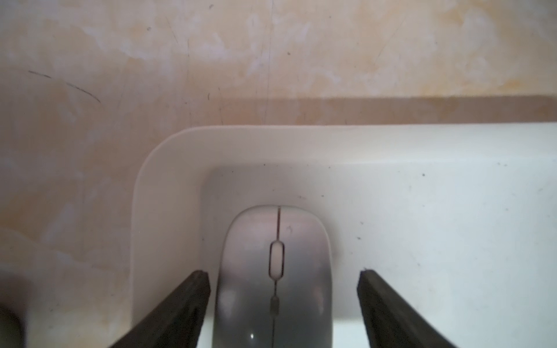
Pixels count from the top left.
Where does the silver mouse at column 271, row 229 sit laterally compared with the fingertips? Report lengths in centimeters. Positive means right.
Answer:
-0.4
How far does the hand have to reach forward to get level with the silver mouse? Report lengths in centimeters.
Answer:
1.2
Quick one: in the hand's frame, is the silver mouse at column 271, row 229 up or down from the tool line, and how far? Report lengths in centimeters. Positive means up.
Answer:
2.0
